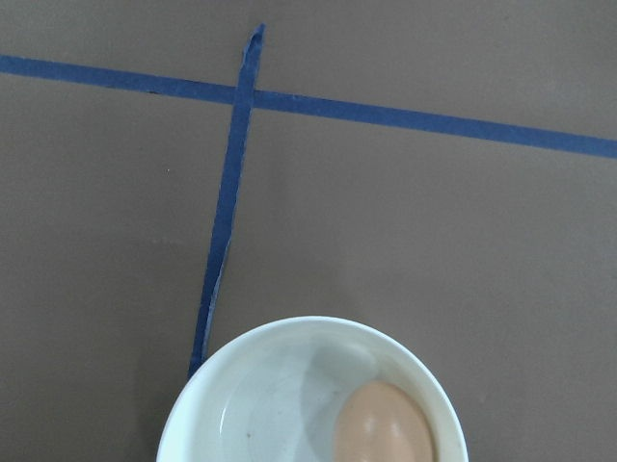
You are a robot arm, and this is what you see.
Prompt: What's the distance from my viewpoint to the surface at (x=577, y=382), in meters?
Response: ~0.225 m.

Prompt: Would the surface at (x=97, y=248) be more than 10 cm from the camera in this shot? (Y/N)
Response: Y.

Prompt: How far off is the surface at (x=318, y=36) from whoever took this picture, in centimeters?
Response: ~24.2 cm.

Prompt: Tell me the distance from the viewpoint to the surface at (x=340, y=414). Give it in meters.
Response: ~0.210 m.

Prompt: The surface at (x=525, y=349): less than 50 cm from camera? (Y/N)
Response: Y.

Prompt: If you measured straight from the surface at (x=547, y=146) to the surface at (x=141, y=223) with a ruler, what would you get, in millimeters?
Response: ~216 mm.

